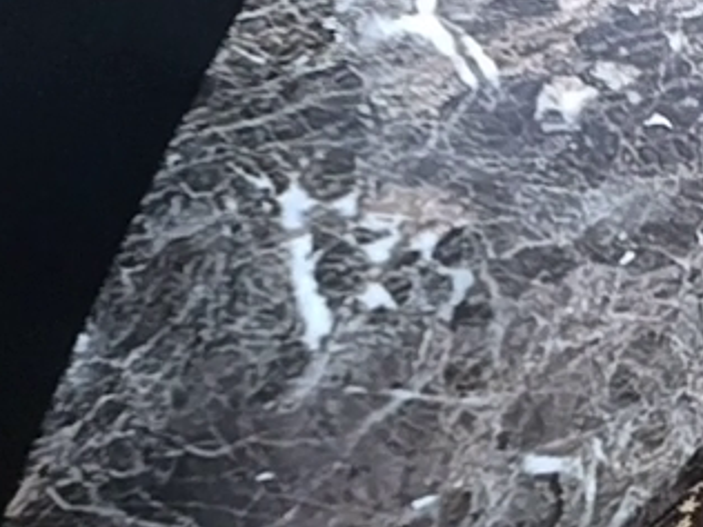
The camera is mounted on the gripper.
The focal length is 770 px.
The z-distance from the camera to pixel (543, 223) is 6.2 in.
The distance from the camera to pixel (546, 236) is 6.2 in.
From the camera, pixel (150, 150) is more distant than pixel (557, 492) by 1.6 in.
